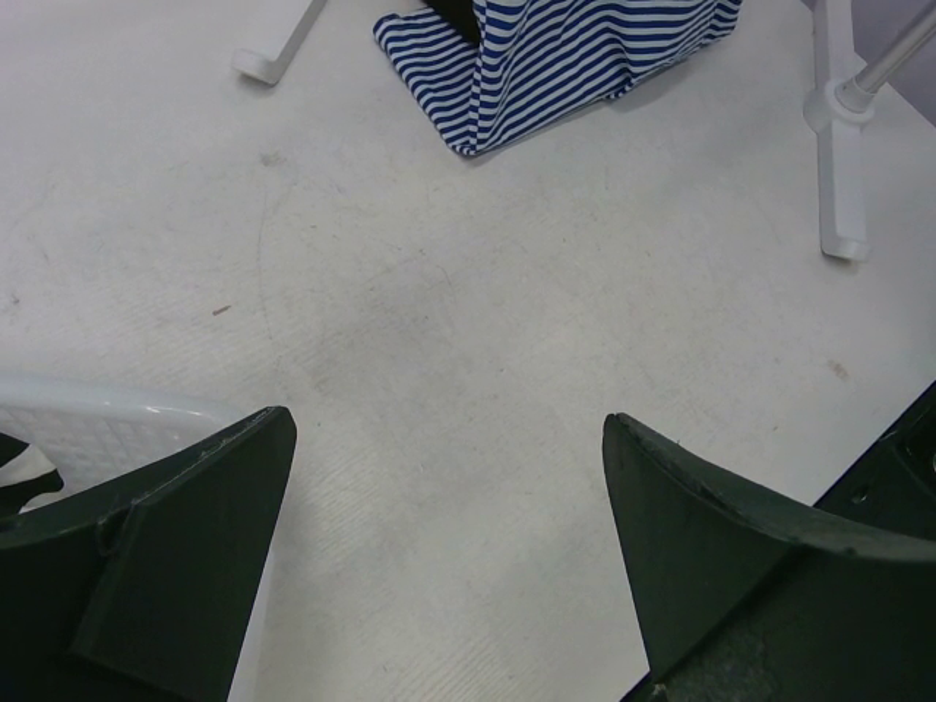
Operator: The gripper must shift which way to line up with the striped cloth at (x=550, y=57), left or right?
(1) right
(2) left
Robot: (1)
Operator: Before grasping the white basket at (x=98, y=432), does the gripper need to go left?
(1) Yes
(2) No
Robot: (1)
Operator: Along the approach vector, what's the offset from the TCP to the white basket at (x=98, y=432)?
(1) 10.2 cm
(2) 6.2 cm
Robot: (2)
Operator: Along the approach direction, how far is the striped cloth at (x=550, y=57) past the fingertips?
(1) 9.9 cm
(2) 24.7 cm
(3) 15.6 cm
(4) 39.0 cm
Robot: (4)
